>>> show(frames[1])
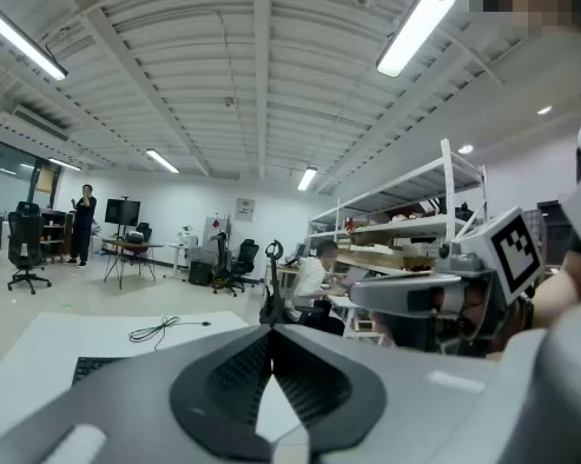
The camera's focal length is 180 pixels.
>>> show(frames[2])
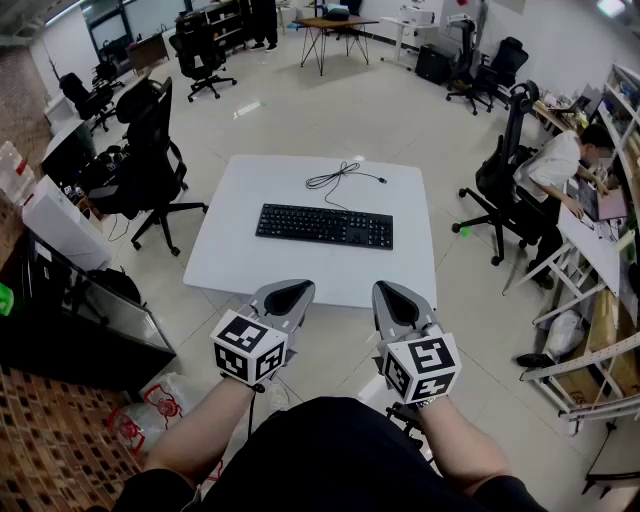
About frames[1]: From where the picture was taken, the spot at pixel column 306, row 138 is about 2.8 m away.
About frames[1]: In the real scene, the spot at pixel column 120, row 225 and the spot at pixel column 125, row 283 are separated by 2.6 m, point to point.
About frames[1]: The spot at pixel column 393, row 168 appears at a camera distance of 2.6 m.
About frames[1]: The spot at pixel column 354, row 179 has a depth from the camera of 3.8 m.
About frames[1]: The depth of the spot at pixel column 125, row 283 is 2.2 m.
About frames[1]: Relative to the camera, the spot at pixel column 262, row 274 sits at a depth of 4.2 m.
